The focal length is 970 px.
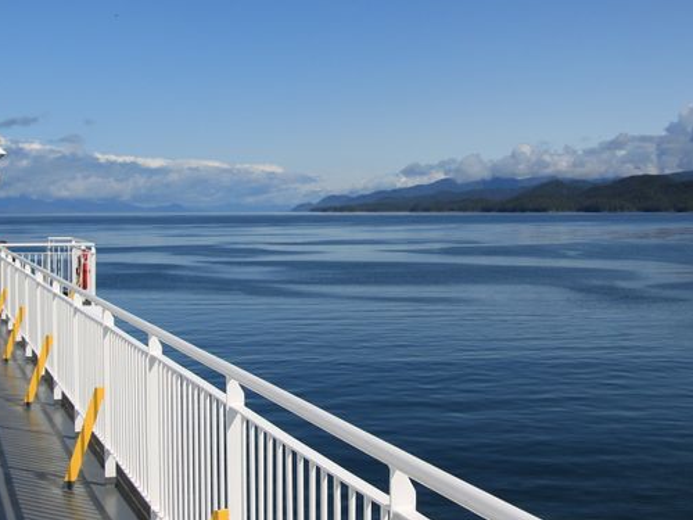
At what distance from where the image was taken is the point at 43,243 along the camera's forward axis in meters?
18.6

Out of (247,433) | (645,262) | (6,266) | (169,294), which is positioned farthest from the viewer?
(645,262)

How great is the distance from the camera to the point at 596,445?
14964mm

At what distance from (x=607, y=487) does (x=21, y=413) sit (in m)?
7.64

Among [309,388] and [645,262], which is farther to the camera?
[645,262]

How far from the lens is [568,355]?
23849 mm

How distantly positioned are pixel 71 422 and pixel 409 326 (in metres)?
20.8

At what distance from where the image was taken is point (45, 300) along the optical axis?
10271mm

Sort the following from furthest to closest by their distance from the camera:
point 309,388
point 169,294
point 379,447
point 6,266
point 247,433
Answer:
point 169,294
point 309,388
point 6,266
point 247,433
point 379,447

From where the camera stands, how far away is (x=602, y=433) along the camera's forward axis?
1567 centimetres

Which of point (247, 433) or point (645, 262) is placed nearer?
point (247, 433)

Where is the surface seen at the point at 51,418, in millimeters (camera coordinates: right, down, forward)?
(-2717, 1453, 9016)

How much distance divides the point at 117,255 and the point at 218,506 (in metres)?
76.5

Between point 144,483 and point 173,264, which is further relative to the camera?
point 173,264

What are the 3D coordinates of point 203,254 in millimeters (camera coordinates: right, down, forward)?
(-11679, -478, 78928)

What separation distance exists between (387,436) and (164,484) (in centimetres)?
1016

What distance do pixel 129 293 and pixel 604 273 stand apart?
82.4 ft

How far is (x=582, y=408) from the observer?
17.6m

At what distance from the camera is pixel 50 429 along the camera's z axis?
859 centimetres

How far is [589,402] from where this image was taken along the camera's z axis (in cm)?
1814

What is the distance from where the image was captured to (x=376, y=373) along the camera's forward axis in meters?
21.1

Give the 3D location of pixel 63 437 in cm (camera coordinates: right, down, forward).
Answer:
(-240, 150, 830)

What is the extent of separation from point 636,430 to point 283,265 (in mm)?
46497
